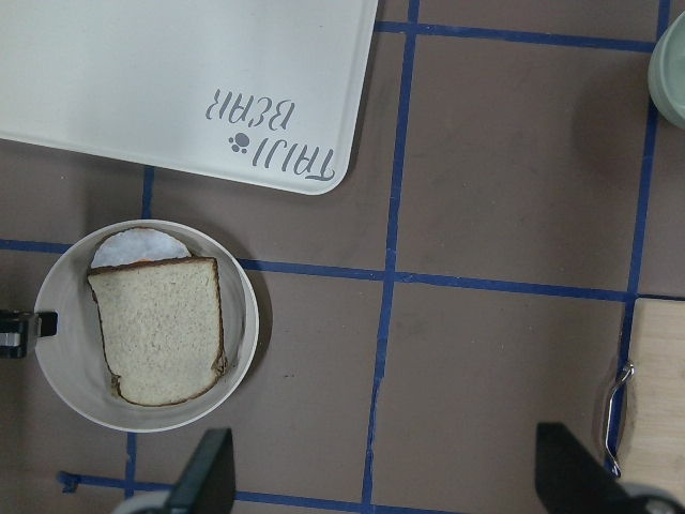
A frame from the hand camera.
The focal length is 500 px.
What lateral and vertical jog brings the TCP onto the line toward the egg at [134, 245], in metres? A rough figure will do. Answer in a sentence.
Move 0.22 metres left and 0.03 metres up to align with the egg at [134, 245].

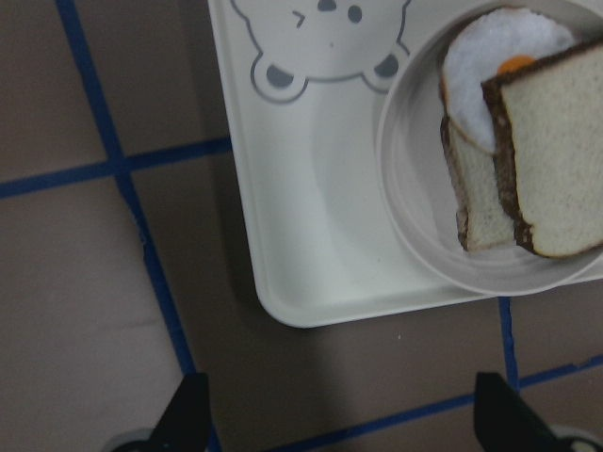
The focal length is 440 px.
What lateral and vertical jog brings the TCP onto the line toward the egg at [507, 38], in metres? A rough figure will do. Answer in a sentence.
Move 0.10 metres right and 0.16 metres up to align with the egg at [507, 38].

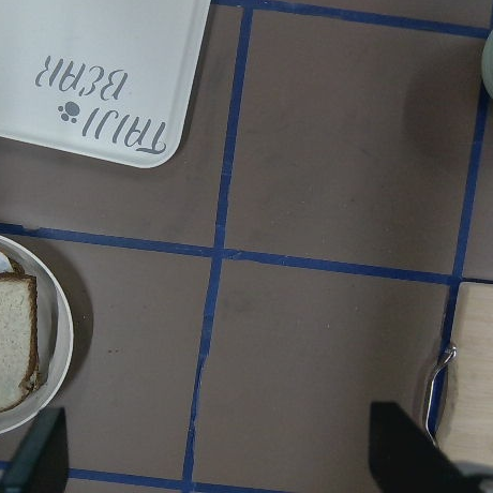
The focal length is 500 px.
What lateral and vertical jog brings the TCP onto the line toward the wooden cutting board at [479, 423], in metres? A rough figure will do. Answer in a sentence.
Move 0.28 metres right and 0.16 metres down to align with the wooden cutting board at [479, 423].

